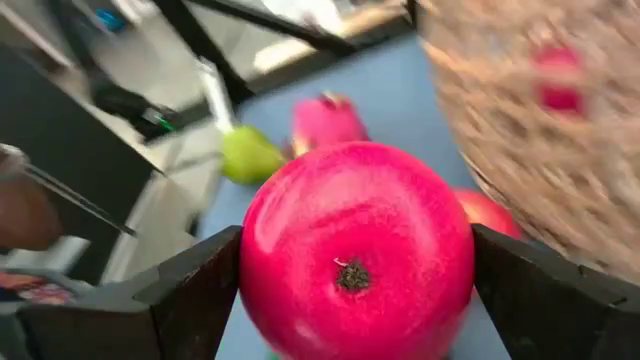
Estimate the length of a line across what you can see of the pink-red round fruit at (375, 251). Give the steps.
Physical size ≈ 6.5 cm
Endpoints: (241, 251), (472, 251)
Apparent size = 472 - 241 = 231 px
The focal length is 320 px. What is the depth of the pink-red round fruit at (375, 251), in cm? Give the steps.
Distance from the camera = focal length × physical size / apparent size = 320 × 6.5 / 231 = 9.0 cm
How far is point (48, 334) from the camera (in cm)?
3.9
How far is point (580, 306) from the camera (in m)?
0.06
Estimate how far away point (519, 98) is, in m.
0.14
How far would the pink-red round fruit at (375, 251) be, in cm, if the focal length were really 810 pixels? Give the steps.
Distance from the camera = focal length × physical size / apparent size = 810 × 6.5 / 231 = 22.8 cm
